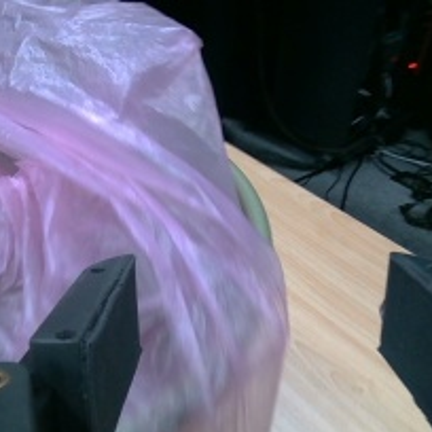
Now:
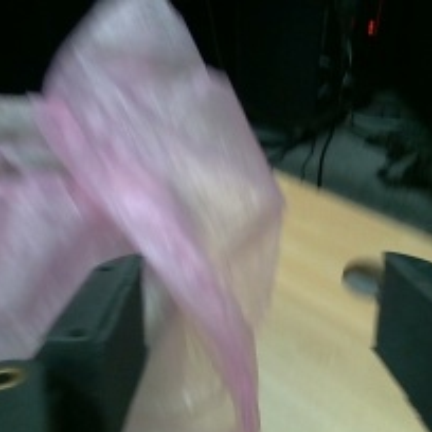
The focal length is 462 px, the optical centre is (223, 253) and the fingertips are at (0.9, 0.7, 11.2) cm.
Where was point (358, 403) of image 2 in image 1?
out of view
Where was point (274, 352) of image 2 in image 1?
[303, 375]
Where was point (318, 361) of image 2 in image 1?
[352, 393]
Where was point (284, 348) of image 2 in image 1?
[315, 373]
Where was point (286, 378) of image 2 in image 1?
[317, 404]
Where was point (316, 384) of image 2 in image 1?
[347, 415]
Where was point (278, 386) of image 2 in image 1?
[308, 411]
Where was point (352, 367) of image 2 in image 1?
[385, 403]
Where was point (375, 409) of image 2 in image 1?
out of view
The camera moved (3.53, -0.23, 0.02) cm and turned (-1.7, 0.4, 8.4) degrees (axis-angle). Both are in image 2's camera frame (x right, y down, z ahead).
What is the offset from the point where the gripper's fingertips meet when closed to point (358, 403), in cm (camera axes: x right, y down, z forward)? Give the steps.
In image 1: out of view, so can't triangulate
Depth ≈ 32.7 cm
Right of the camera = (x - centre x) * depth / focal length = (358 - 223) * 32.7 / 462 = 9.6 cm
Down from the camera = (y - centre y) * depth / focal length = (403 - 253) * 32.7 / 462 = 10.6 cm
From the fingertips = (right, down, depth) - fingertips = (9.6, 10.6, 32.7) - (0.9, 0.7, 11.2) = (8.7, 9.9, 21.5) cm
Between the fingers? no
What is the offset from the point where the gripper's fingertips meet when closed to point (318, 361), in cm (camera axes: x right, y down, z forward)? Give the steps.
In image 1: (352, 393)
Lens distortion: small
Without the rotation = (352, 393) rotated by (1.7, -0.4, -8.4) degrees = (365, 358)
Shift in x = 365 - 318 = 47 px
Pixels from centre = 365 - 223 = 142 px
Depth = (focal length * move right - pixels from centre * move ahead) / shift = (462 * 3.53 - 142 * 0.02) / 47 = (1630.86 - 2.84) / 47 = 1628.02 / 47 = 34.6 cm
Right of the camera = (x - centre x) * depth / focal length = (318 - 223) * 34.6 / 462 = 7.1 cm
Down from the camera = (y - centre y) * depth / focal length = (361 - 253) * 34.6 / 462 = 8.1 cm
From the fingertips = (right, down, depth) - fingertips = (7.1, 8.1, 34.6) - (0.9, 0.7, 11.2) = (6.2, 7.4, 23.4) cm
Between the fingers? no
